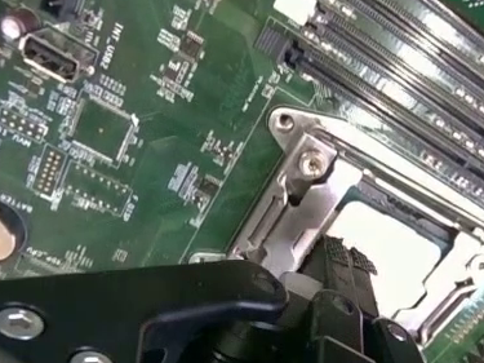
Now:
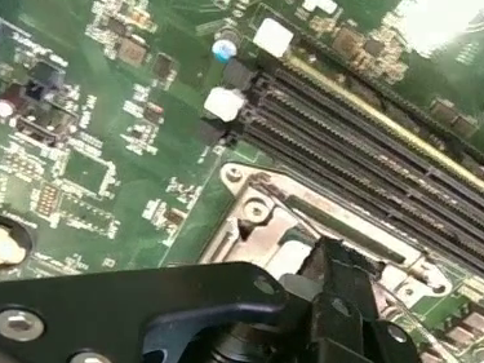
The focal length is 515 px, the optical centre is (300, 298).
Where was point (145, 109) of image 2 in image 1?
[182, 39]
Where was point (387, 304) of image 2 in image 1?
[456, 284]
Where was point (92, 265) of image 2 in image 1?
[98, 260]
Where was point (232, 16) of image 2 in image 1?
out of view
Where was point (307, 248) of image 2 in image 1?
[370, 212]
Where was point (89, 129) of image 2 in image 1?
[111, 70]
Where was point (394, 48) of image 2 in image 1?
out of view
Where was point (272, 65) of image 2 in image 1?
out of view
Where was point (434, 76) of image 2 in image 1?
out of view
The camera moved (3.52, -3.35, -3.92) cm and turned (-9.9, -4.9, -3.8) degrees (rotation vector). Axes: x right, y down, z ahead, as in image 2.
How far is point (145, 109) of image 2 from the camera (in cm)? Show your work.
In image 1: (182, 39)
Lens distortion: small
With the camera's turn undone = (182, 39) rotated by (9.9, 4.9, 3.8) degrees = (239, -86)
Shift in y = -86 − 109 = -195 px
Pixels from centre = -86 − 298 = -384 px
Depth = (focal length × move down − pixels from centre × move ahead) / shift = (515 × (-3.35) − (-384) × (-3.92)) / (-195) = (-1725.25 − 1505.28) / (-195) = -3230.53 / (-195) = 16.6 cm
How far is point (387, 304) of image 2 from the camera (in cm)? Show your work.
In image 1: (456, 284)
Lens distortion: small
With the camera's turn undone = (456, 284) rotated by (9.9, 4.9, 3.8) degrees = (513, 204)
Shift in x = 513 − 387 = 126 px
Pixels from centre = 513 − 300 = 213 px
Depth = (focal length × move right − pixels from centre × move ahead) / shift = (515 × 3.52 − 213 × (-3.92)) / 126 = (1812.8 − (-834.96)) / 126 = 2647.76 / 126 = 21.0 cm
